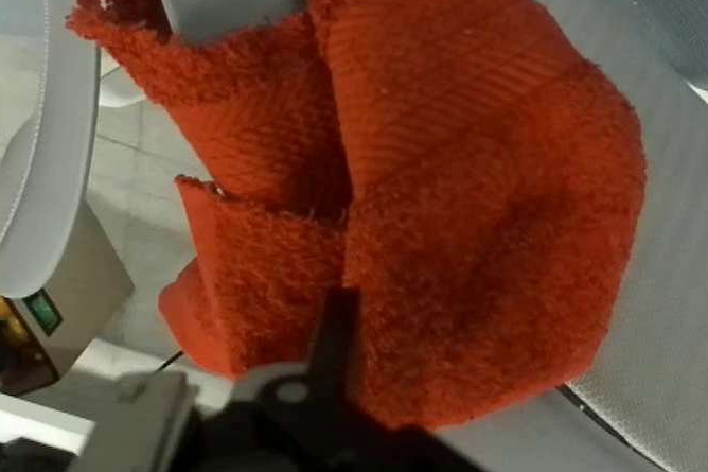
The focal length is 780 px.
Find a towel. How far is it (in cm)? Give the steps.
Position in the image: (488, 225)
Endpoints: (189, 231), (618, 90)
Apparent span = sqrt((618 - 189)**2 + (231 - 90)**2) = 452 px
Real span ~ 14.6 cm
Depth = focal length * real span / apparent span = 780 * 14.6 / 452 = 25.2 cm
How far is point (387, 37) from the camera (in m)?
0.225
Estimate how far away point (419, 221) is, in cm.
21.9
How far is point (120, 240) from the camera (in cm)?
148.9
